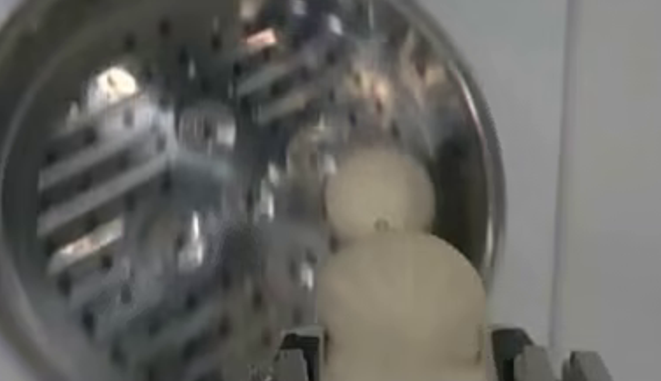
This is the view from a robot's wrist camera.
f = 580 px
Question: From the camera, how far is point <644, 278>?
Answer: About 51.0cm

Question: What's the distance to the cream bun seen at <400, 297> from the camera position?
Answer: About 22.6cm

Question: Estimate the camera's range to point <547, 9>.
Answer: About 67.8cm

